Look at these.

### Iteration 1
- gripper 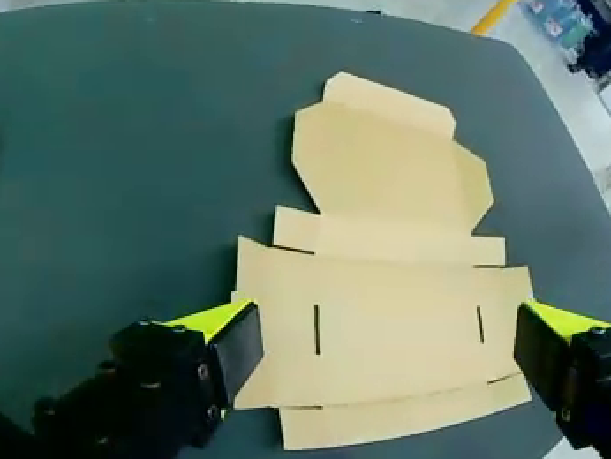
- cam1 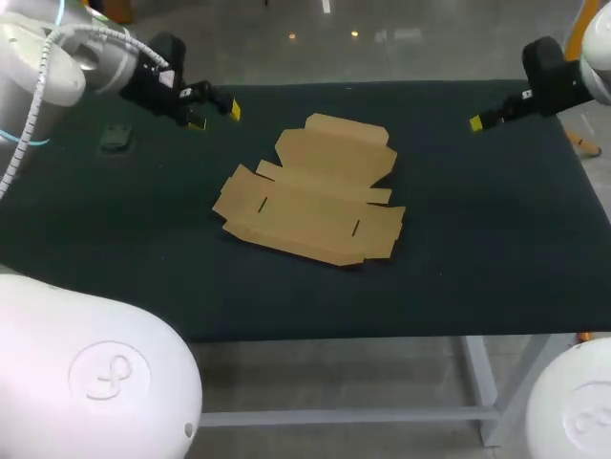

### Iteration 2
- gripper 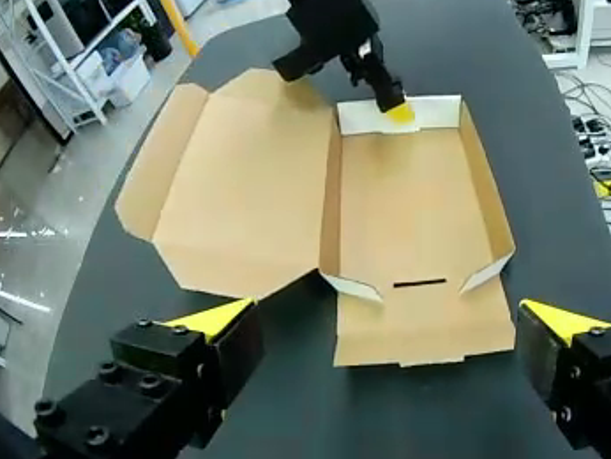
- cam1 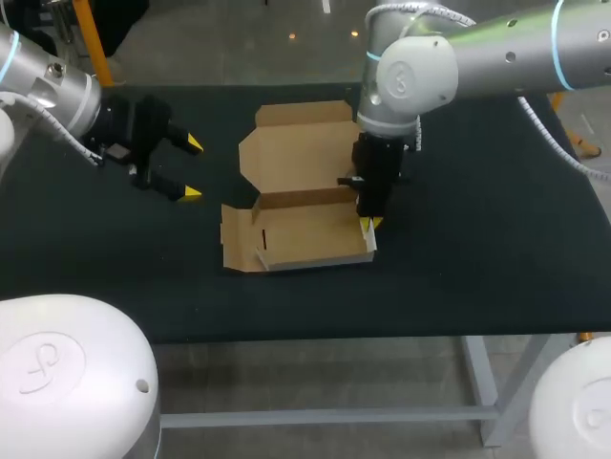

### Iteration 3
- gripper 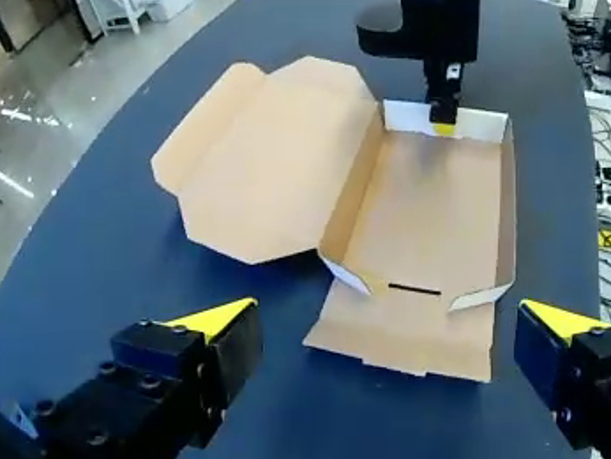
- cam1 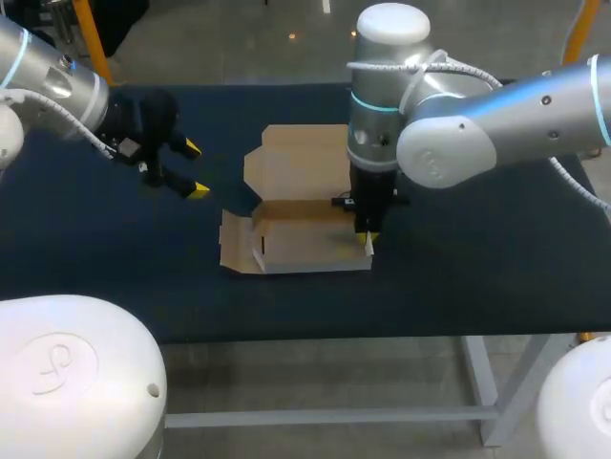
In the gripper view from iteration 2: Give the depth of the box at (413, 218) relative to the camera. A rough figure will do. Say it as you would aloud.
Thirty-four centimetres
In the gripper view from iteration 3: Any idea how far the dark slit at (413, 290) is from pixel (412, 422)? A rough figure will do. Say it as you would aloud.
Eleven centimetres
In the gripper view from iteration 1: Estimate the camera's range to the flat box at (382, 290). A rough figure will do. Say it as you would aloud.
Thirty-five centimetres
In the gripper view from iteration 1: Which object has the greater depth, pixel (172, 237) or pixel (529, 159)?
Pixel (529, 159)
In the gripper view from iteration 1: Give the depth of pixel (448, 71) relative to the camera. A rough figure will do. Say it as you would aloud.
Fifty-two centimetres
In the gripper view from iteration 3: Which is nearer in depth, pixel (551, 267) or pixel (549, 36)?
Pixel (551, 267)
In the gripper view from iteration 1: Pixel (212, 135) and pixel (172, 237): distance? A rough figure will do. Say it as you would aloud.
Eleven centimetres
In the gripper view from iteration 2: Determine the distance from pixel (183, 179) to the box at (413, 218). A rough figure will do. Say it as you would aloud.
Twenty-one centimetres
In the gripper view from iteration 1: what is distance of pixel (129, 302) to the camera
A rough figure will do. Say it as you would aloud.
Twenty-seven centimetres
